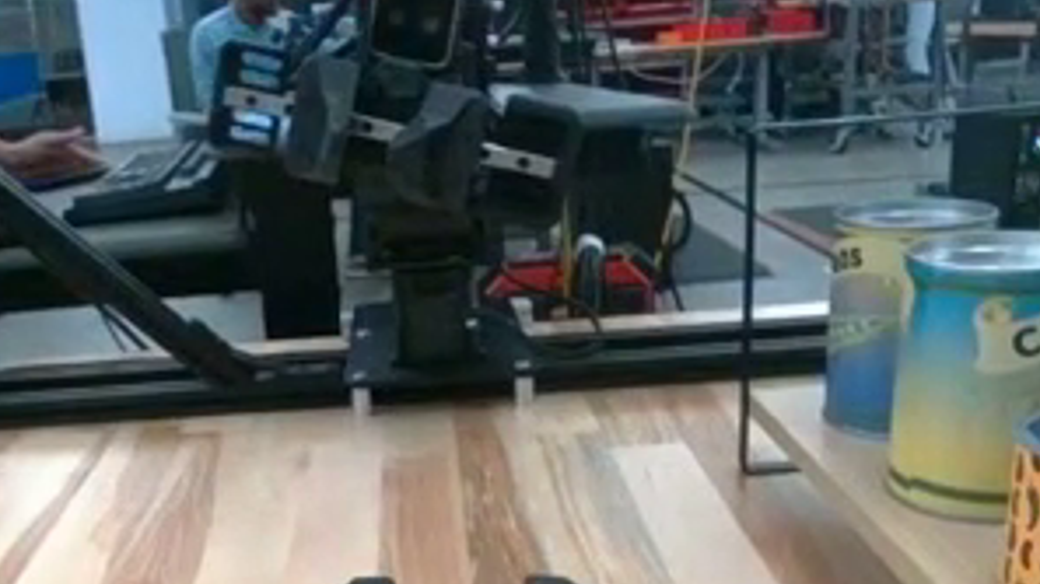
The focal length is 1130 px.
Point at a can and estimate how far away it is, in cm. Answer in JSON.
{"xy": [996, 347], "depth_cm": 41.2}
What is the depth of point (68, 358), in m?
0.966
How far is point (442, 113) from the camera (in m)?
0.551
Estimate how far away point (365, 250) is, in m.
0.743
